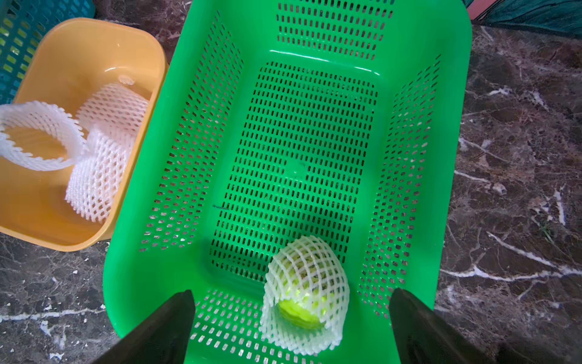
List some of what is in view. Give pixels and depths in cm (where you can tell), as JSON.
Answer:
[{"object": "foam net", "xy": [303, 296]}, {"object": "green basket", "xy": [141, 252], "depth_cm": 18.8}]

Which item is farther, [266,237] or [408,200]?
[266,237]

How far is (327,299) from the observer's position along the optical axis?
17.1 cm

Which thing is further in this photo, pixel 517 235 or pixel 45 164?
pixel 517 235

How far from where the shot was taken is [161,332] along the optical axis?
7.3 centimetres

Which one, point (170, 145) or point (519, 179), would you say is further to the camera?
point (519, 179)

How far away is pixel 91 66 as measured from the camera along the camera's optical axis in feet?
0.94

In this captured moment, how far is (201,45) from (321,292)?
0.25 meters

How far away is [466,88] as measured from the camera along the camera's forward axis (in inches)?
11.00

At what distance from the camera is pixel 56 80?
26.0 centimetres

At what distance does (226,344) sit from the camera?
0.18 meters

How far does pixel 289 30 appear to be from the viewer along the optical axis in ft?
0.87

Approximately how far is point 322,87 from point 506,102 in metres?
0.25

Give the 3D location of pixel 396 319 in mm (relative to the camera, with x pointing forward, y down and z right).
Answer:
(89, 54, 47)

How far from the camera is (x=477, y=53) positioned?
0.28 m

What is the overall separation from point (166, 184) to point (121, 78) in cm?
21.9

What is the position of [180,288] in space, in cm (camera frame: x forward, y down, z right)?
(21.8, 10.1, -11.5)

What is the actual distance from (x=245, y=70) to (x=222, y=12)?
0.07m
